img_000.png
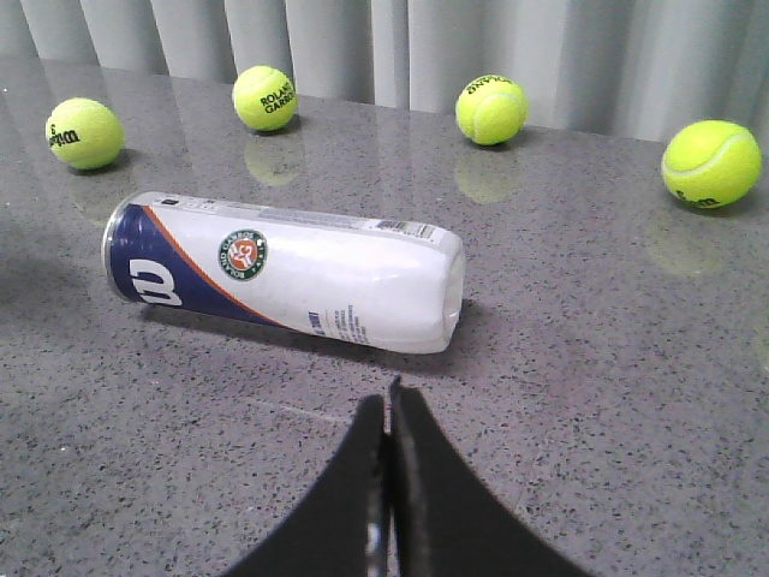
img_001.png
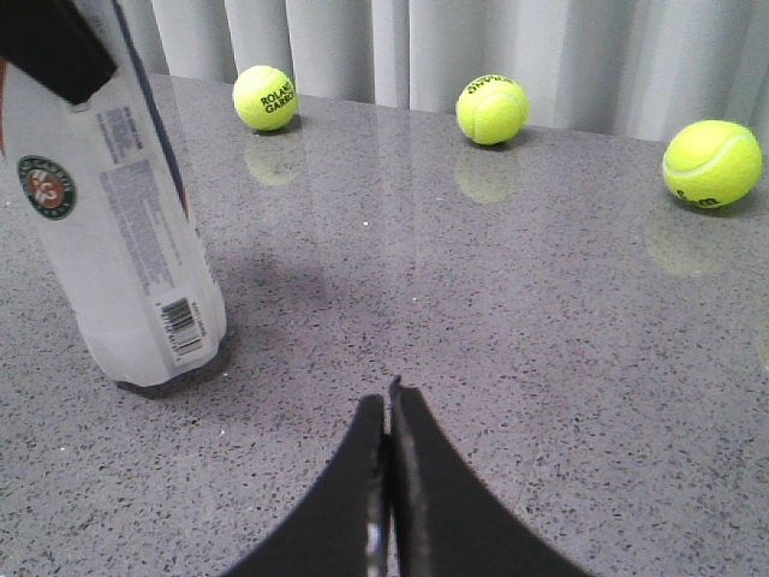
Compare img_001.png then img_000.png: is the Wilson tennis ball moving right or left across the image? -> Right
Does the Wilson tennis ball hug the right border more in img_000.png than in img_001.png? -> Yes
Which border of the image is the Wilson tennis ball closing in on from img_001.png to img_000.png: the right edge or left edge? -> Right edge
